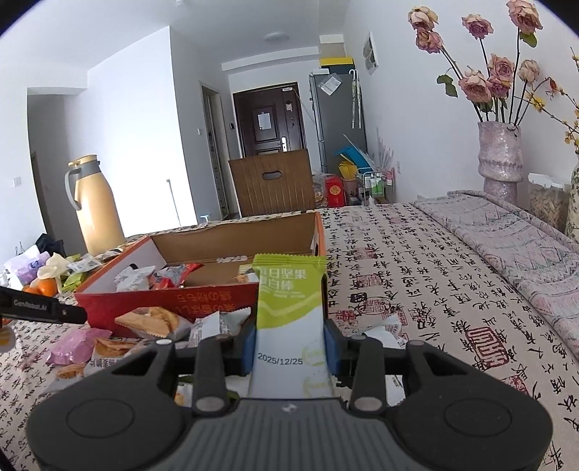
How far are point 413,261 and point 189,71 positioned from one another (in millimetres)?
3496

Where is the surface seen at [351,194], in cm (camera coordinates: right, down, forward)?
(50.7, -55.5, 214.7)

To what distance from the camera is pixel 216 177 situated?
11.541 feet

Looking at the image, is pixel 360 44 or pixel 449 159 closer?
pixel 449 159

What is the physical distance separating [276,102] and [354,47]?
218.6 centimetres

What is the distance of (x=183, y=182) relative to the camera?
2.683 metres

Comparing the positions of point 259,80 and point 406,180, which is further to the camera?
point 259,80

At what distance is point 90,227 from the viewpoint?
2.102 feet

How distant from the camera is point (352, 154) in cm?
252.3

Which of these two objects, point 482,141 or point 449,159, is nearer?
point 482,141

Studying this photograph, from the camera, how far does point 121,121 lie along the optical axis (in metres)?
2.375

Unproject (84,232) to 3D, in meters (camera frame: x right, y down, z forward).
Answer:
(-0.633, -0.091, 0.649)

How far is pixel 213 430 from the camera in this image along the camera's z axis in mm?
46

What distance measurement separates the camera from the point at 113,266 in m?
0.359

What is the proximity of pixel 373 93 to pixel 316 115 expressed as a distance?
859 mm

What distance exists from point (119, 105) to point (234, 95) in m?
2.381

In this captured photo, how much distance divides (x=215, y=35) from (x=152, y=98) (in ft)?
4.228

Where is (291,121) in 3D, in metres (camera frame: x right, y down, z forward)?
(0.015, -2.464, 4.290)

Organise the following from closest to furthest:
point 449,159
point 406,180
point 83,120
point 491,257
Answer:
point 491,257
point 449,159
point 406,180
point 83,120

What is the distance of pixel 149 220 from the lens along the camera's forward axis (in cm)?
286.8

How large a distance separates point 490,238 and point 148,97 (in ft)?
10.600

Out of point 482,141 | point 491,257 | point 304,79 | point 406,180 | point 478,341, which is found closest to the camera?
point 478,341

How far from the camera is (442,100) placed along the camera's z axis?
892 mm
